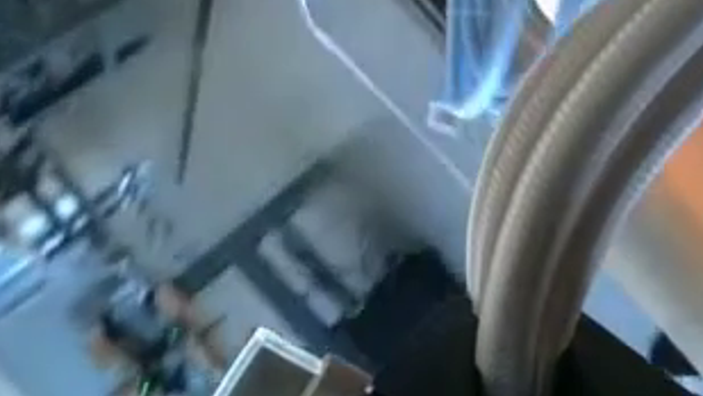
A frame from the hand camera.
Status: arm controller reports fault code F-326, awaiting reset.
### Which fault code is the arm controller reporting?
F-326

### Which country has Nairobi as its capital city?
Kenya

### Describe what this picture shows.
A blurry, tilted view of an indoor room with thick beige ribbed tubing in the foreground on the right and cluttered equipment in the background.

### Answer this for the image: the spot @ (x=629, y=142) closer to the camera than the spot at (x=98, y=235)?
yes

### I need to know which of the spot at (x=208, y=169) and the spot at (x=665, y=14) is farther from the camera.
the spot at (x=208, y=169)

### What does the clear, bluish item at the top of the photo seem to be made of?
Transparent plastic

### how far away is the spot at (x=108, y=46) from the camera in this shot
395 centimeters

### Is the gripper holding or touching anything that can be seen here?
No gripper can be clearly made out, so nothing can be seen in its grasp.

